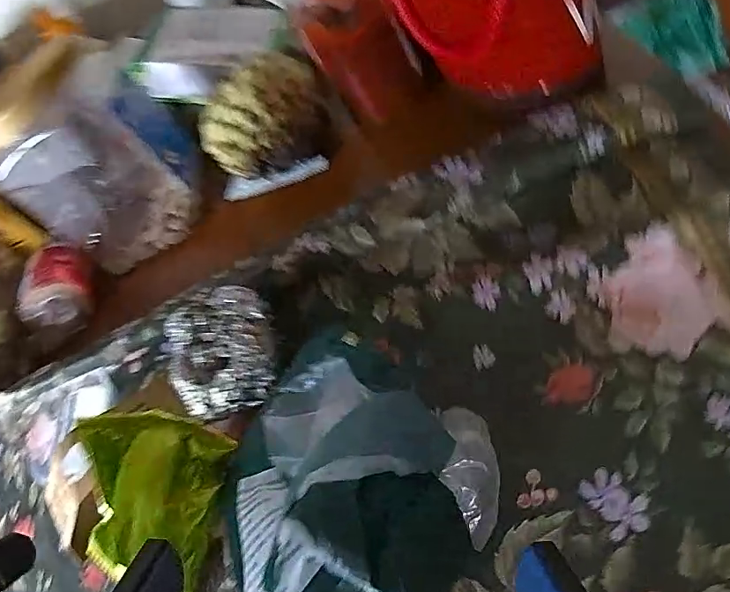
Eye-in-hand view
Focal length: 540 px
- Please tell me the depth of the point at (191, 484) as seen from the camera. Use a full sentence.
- The depth of the point at (191, 484) is 22.9 cm.
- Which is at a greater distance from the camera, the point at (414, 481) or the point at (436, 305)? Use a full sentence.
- In this photo, of the point at (414, 481) and the point at (436, 305), the more distant one is the point at (436, 305).
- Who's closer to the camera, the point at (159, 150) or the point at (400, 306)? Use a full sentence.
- For the point at (159, 150) versus the point at (400, 306), closer to the camera is the point at (400, 306).
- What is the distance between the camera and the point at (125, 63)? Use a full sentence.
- The distance between the camera and the point at (125, 63) comes out to 35.0 cm.
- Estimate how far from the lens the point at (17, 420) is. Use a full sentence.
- Measured from the camera, the point at (17, 420) is 31.8 cm away.
